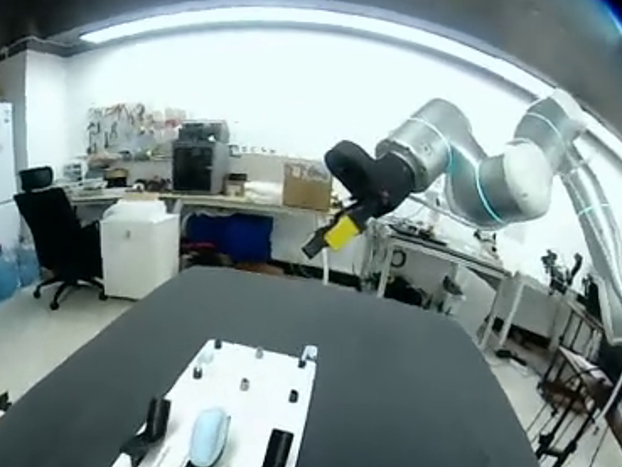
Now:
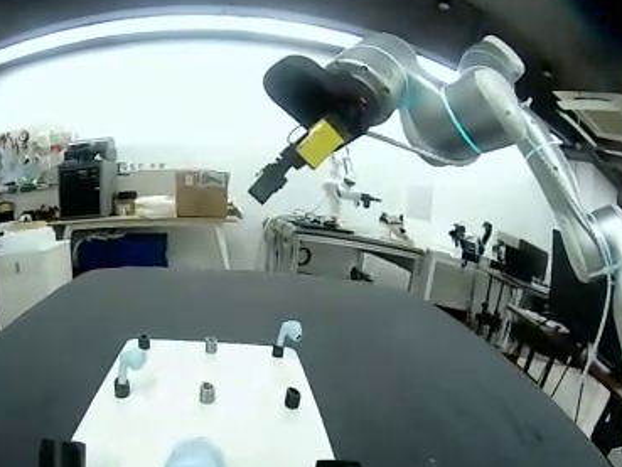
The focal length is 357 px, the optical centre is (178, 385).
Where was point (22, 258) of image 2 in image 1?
[133, 227]
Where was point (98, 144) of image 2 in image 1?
[212, 125]
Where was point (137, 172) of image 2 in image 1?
[248, 155]
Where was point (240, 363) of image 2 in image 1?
[272, 367]
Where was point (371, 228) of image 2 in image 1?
[465, 242]
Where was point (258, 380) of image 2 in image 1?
[279, 381]
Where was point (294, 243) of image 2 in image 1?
[388, 247]
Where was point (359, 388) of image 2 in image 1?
[349, 399]
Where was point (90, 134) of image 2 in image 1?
[204, 114]
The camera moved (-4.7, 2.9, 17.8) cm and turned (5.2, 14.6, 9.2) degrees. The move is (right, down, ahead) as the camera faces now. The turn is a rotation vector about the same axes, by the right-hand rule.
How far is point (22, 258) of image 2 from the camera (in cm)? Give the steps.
Same point in image 1: (133, 227)
Lens distortion: too large to triangulate
Depth ~ 191.9 cm
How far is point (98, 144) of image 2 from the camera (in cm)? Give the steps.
Same point in image 1: (212, 125)
Lens distortion: too large to triangulate
Depth ~ 223.2 cm
